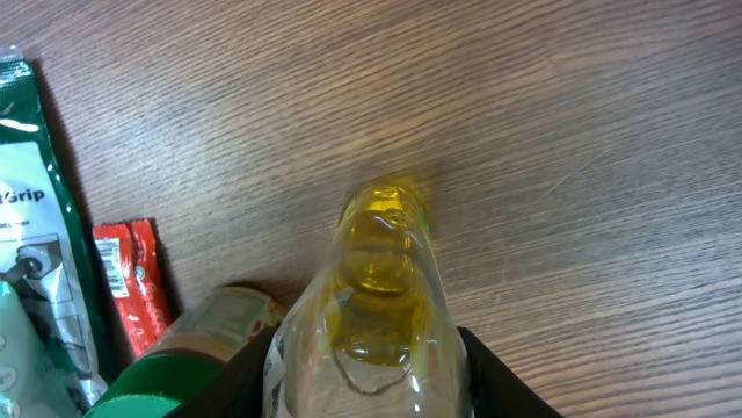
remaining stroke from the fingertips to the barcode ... 10.2 cm
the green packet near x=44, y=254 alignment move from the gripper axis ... left: 17.2 cm / down: 3.3 cm
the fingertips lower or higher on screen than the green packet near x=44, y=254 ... lower
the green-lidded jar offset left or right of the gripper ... left: 6.7 cm
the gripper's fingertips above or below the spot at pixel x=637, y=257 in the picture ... below
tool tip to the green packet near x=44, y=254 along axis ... 9.6 cm
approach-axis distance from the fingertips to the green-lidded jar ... 5.7 cm
